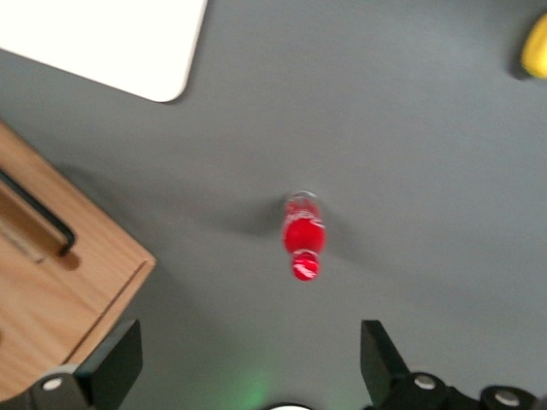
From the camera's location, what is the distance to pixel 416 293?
0.615 metres

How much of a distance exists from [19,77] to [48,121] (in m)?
0.068

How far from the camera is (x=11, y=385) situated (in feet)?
1.063

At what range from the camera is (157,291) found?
0.627 meters

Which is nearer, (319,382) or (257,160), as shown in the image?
(257,160)

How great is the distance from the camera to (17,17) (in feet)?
1.578

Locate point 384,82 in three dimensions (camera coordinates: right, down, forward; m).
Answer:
(0.149, -0.165, 0.500)

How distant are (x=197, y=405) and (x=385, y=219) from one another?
502 millimetres

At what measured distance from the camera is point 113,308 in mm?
464

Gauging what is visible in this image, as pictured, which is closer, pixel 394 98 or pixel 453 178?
pixel 394 98

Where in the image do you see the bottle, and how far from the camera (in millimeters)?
[302, 236], 447 millimeters

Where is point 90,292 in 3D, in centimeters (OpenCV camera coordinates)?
(-22.3, 10.7, 45.3)

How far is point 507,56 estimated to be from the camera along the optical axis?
486 millimetres

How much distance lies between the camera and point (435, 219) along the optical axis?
56.8 cm

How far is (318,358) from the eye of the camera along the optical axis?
0.667 meters

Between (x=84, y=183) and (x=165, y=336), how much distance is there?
299 mm

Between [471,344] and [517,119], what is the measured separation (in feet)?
1.259

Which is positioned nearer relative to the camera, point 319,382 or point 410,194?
point 410,194
